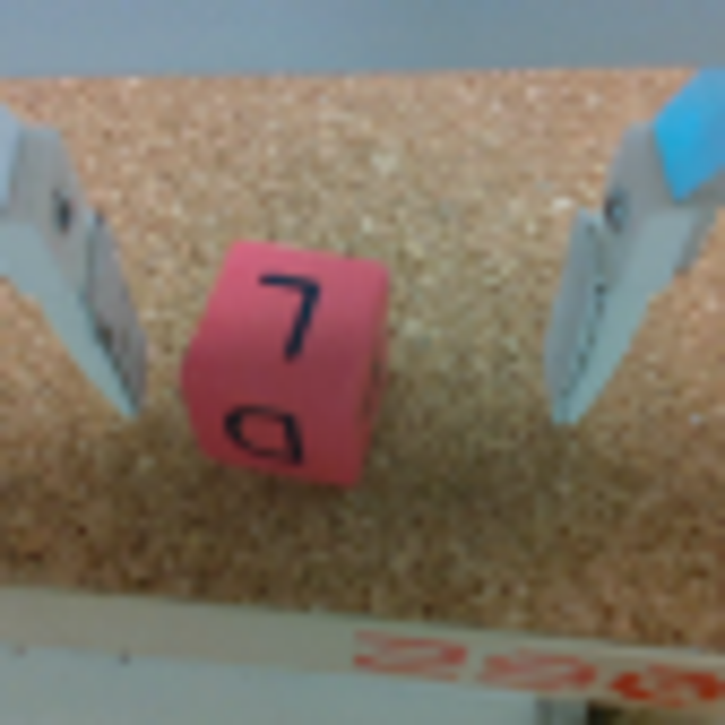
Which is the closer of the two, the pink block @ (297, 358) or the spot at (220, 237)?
pink block @ (297, 358)
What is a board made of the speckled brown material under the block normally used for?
Pinning up notes
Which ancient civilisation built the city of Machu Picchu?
Machu Picchu was built by the Inca civilisation.
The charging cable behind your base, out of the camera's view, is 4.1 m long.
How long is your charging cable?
The charging cable is 4.1 m long.
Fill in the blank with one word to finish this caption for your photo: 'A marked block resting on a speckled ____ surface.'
Brown
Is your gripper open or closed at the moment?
My gripper is open, with its two jaws spread wide apart.
